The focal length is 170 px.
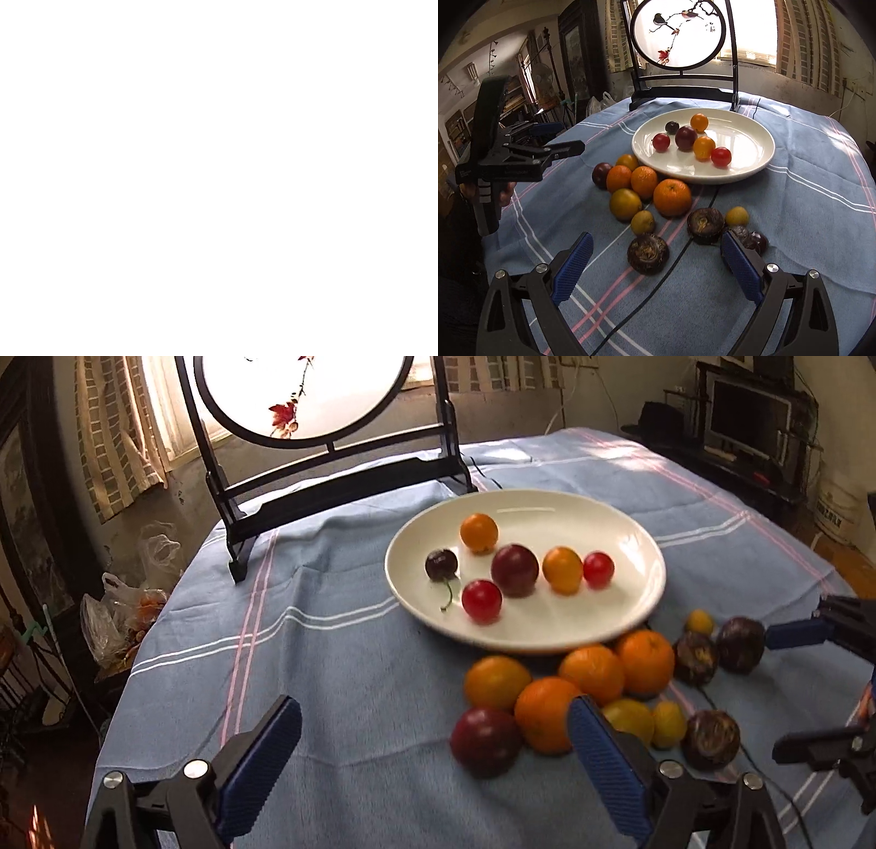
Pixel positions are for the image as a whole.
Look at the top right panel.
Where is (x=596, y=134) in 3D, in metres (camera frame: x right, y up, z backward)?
(-0.170, 0.142, -0.423)

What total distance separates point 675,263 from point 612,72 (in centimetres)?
134.6

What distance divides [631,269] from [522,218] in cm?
22.1

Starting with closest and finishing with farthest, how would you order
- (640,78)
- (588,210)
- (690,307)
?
(690,307) < (588,210) < (640,78)

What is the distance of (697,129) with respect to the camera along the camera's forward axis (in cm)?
32.2

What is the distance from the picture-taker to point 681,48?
1.237 feet

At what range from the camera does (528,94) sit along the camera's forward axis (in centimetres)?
255.1

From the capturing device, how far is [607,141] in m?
0.366

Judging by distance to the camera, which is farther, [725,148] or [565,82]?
[565,82]

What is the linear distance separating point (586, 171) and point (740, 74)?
1111mm

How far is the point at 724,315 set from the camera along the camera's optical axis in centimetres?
10.7

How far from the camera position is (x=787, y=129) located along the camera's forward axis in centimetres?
32.7

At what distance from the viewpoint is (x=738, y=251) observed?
0.279ft

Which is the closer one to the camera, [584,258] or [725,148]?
[584,258]

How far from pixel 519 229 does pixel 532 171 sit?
0.172 m

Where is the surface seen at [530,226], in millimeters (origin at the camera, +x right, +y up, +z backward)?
(-205, -64, -207)

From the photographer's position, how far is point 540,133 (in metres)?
0.200
